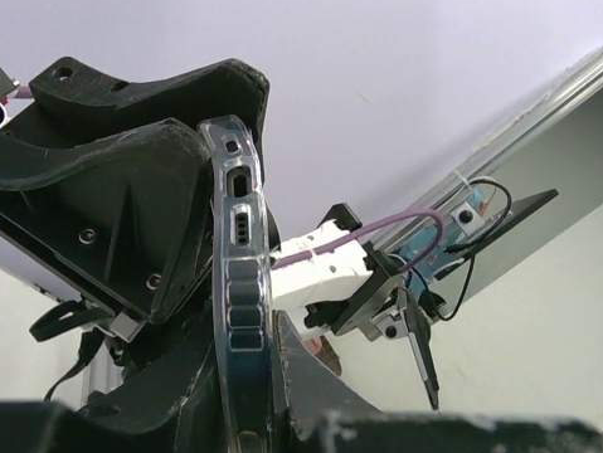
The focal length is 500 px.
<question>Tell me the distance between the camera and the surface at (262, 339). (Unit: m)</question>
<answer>About 0.099 metres.</answer>
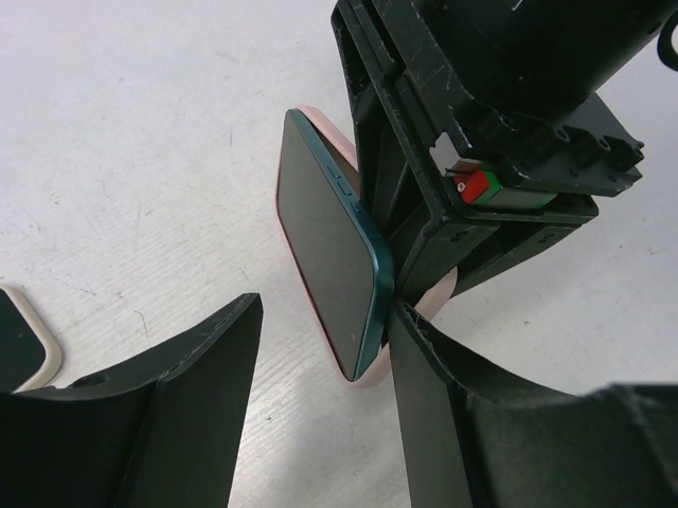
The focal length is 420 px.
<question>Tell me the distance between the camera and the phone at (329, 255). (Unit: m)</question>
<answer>About 0.179 metres.</answer>
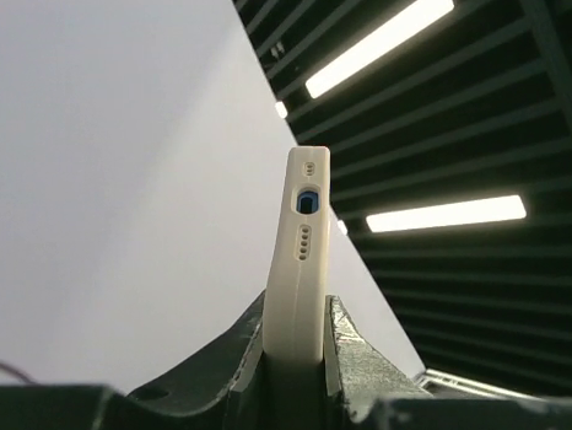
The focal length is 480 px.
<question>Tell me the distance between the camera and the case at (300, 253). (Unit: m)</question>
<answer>About 0.107 metres.</answer>
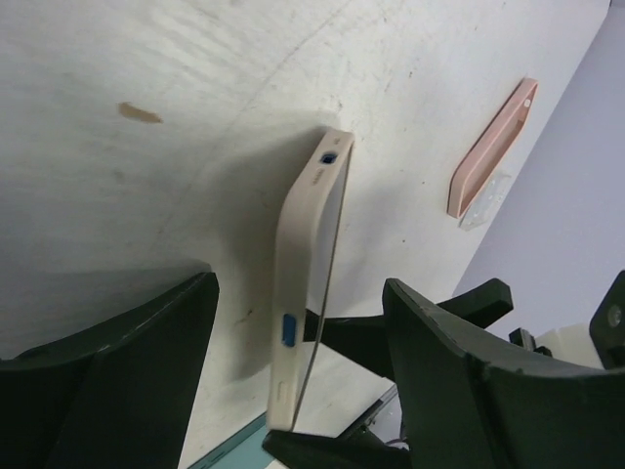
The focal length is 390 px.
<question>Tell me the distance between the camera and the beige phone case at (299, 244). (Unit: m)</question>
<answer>About 0.125 metres.</answer>
